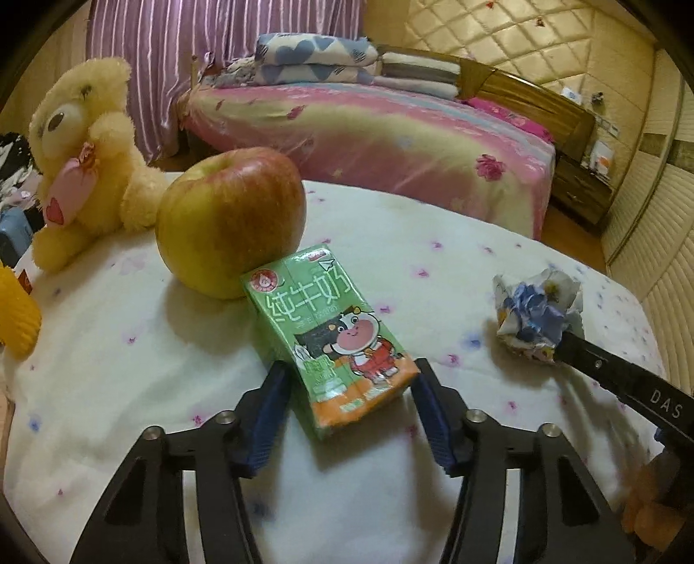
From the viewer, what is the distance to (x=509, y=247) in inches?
7.50

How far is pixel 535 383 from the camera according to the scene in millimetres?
113

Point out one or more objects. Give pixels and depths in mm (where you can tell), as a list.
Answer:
- bed (391,130): 479 mm
- milk carton (334,343): 92 mm
- yellow teddy bear (83,152)
- apple (232,221): 96 mm
- wrapper (538,317)
- flowered cloth (391,243): 174 mm

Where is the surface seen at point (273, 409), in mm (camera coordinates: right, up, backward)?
(-25, -37, -81)

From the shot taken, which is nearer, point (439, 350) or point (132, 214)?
point (439, 350)

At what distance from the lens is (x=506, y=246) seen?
191 mm

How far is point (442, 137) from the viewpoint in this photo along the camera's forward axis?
1.424ft

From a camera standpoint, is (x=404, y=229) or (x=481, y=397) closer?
(x=481, y=397)

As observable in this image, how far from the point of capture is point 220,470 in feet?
0.166

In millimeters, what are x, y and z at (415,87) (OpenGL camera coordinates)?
(396, 1287, -1254)

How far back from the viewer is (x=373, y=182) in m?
0.525

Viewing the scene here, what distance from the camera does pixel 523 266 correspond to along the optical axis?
0.176 metres

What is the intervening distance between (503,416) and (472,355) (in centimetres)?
3.5

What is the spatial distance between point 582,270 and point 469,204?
27.2 centimetres

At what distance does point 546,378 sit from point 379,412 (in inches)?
3.78

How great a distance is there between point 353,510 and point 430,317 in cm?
9.9

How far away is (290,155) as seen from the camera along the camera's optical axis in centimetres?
63.9

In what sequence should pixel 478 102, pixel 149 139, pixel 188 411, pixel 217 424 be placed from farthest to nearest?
pixel 478 102, pixel 149 139, pixel 188 411, pixel 217 424
